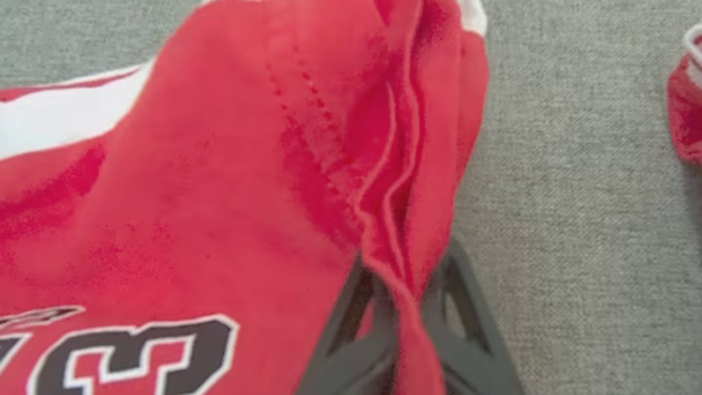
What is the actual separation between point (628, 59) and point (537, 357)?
88mm

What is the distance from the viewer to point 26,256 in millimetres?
146

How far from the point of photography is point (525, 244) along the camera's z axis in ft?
0.49

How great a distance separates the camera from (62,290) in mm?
143

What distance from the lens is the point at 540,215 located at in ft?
0.50

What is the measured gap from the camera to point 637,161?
156 millimetres

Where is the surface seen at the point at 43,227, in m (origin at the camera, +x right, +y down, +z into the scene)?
(-0.065, 0.006, 0.149)

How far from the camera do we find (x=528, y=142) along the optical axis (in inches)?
6.40

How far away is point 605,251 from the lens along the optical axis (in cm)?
14.6

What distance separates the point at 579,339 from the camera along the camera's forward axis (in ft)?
0.45

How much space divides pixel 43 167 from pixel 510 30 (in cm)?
12.1

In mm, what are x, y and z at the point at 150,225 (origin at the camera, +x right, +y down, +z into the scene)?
(-40, 6, 138)

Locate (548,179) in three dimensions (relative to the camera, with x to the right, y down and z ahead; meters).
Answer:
(0.048, -0.005, 0.157)

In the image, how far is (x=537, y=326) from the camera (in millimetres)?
139
